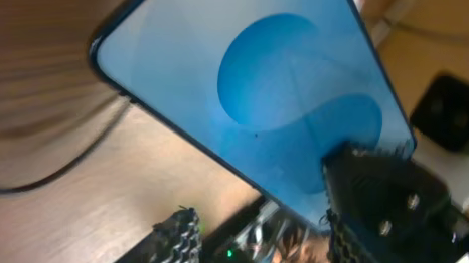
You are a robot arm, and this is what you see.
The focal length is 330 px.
Sideways and up-down adjustment to point the claw at the phone at (232, 47)? Answer in mm. Just the number. Count right and down as positive. (-10, -47)
Depth estimate for the phone at (232, 47), please. Answer in mm. Just the number. 97
